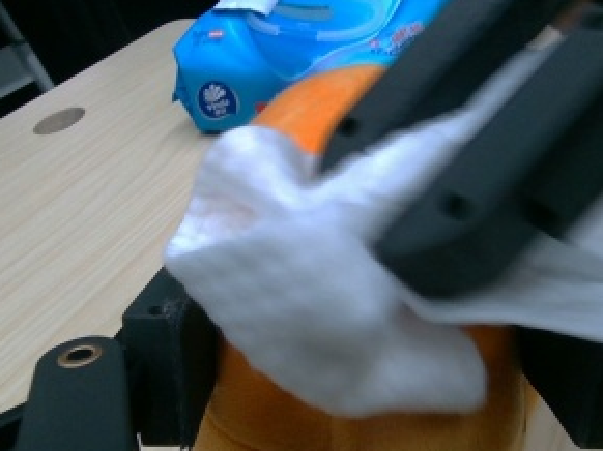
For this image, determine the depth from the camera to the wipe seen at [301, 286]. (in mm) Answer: approximately 58 mm
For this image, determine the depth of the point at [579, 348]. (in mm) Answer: approximately 78 mm
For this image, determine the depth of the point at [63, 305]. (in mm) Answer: approximately 256 mm
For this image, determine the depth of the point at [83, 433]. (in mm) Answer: approximately 63 mm
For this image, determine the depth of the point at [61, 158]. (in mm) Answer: approximately 387 mm
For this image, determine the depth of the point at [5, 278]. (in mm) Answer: approximately 284 mm
